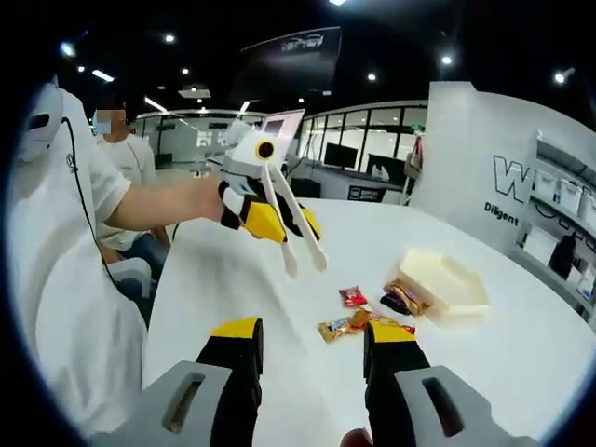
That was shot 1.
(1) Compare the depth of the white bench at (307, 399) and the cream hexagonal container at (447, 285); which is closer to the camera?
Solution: Looks like the white bench.
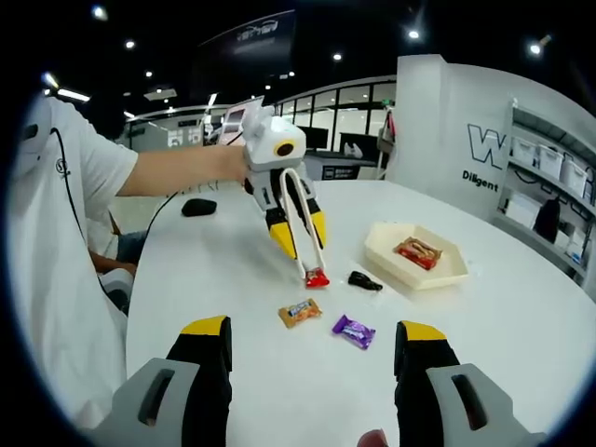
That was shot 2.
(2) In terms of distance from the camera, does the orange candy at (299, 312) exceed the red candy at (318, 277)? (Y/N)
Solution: N.
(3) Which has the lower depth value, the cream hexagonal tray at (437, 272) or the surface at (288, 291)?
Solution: I'd say the surface at (288, 291).
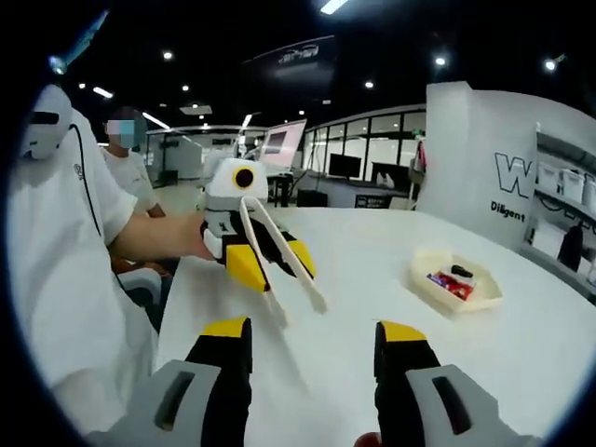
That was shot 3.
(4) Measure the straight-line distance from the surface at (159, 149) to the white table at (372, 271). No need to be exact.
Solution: I'd say 5.9 m.
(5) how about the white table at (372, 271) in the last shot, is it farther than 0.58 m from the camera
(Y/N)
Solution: N.
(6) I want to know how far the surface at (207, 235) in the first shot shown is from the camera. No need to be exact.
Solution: That's 0.4 m.
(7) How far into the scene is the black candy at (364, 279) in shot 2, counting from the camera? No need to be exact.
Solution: Close to 0.3 m.
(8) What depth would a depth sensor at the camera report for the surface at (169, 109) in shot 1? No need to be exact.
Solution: Maybe 3.5 m.
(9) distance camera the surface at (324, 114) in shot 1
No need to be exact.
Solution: It's roughly 4.9 m from the lens.
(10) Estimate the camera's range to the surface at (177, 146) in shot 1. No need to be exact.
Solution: The surface at (177, 146) in shot 1 sits about 4.0 m away.
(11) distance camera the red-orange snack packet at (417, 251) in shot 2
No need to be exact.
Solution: Estimated at 0.3 m.
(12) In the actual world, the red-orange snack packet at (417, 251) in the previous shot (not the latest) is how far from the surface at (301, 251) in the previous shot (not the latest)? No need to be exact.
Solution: I get 0.2 m.
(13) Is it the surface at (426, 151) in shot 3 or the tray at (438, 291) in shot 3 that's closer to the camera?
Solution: Closer: the tray at (438, 291) in shot 3
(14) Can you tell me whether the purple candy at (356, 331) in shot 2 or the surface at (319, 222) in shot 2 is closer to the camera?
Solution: It looks like the purple candy at (356, 331) in shot 2 is nearer.
